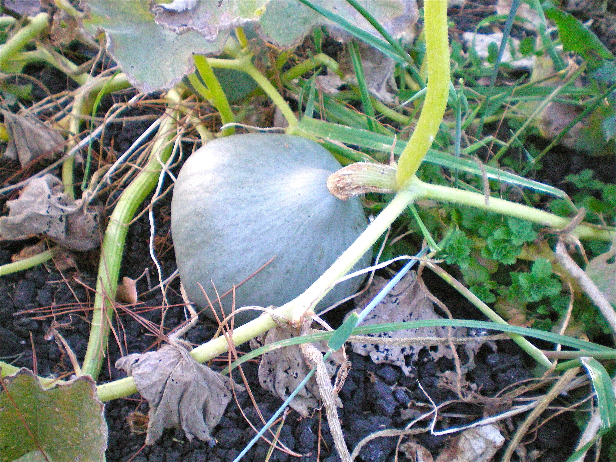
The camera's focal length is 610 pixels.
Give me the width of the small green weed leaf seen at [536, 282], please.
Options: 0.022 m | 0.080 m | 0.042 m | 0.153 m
0.042 m
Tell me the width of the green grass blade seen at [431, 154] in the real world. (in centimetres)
1.1 cm
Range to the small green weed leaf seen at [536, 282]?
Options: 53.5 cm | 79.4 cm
53.5 cm
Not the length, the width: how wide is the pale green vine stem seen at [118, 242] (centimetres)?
1.8 cm
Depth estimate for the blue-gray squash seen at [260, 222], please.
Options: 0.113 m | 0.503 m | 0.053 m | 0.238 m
0.503 m
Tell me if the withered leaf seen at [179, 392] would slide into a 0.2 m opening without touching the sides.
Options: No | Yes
Yes
